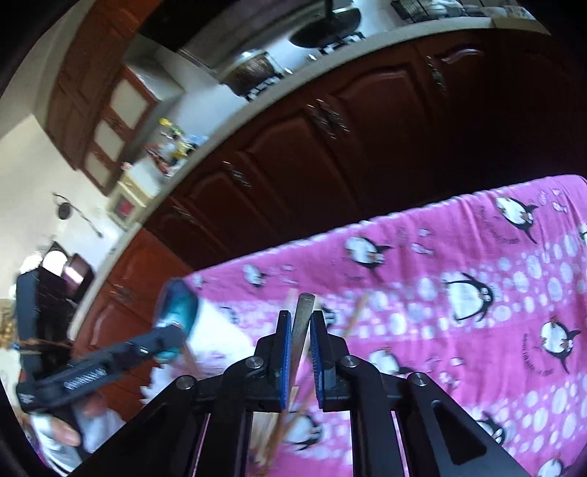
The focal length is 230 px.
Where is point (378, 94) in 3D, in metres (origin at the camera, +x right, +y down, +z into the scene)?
(0.264, -0.529, 0.543)

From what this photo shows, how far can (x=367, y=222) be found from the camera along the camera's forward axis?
0.268 meters

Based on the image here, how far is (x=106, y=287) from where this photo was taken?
88.1 cm

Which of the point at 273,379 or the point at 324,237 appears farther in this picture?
the point at 324,237

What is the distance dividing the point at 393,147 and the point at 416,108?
17.5 cm

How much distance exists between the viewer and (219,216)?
1.041m

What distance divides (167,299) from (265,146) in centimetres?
65.2

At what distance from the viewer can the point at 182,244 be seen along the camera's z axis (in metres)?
1.236

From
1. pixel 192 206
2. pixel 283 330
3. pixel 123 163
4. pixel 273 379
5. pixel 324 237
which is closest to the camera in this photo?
pixel 273 379

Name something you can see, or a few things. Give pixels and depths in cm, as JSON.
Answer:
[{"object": "brown wooden-handled utensil", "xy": [303, 323], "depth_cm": 11.7}, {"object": "cloth", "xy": [477, 330], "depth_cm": 15.8}, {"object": "teal cup", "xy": [178, 304], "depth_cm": 32.4}]

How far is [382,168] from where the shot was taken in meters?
0.745

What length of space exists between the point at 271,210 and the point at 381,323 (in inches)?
32.63

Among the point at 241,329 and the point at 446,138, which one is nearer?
the point at 241,329

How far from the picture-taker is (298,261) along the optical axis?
12.56 inches

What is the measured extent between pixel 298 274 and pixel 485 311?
24.4 centimetres

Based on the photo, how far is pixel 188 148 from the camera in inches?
39.69

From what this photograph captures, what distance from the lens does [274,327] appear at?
0.328m

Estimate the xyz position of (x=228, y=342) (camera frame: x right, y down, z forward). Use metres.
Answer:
(-0.094, 0.113, 0.290)
